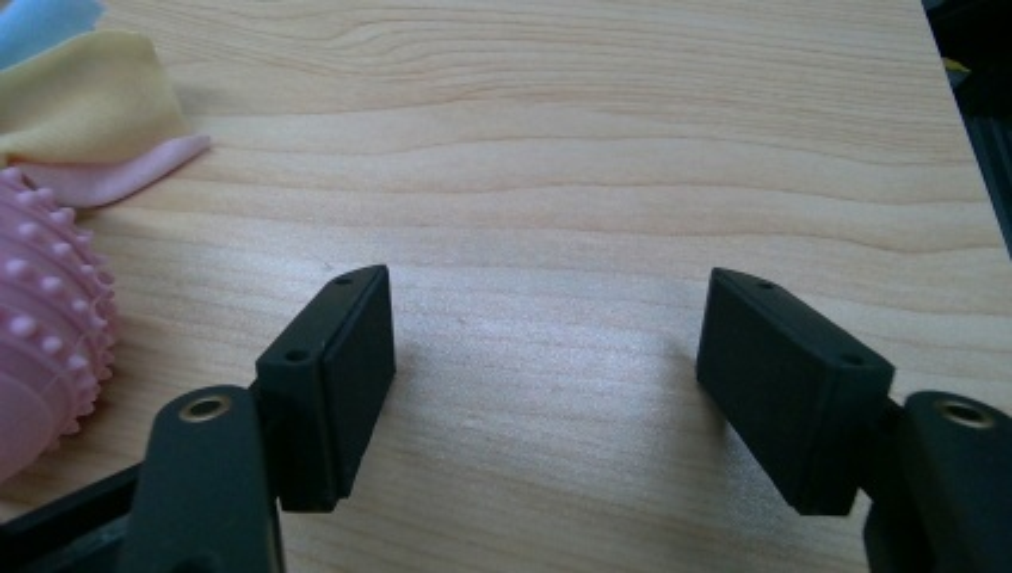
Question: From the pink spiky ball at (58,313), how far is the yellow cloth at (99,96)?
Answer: 6.4 centimetres

